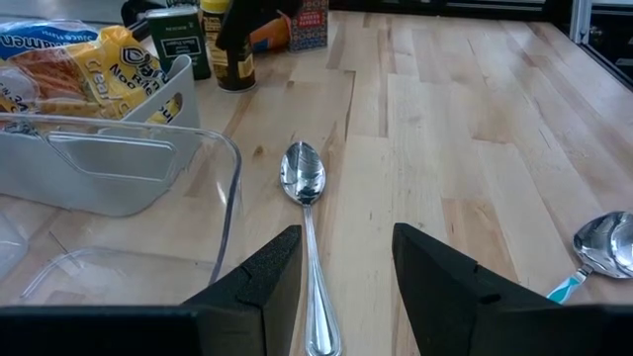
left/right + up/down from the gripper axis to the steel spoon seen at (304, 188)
left by 23 millimetres, down by 40 millimetres

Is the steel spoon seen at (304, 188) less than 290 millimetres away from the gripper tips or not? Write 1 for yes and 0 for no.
1

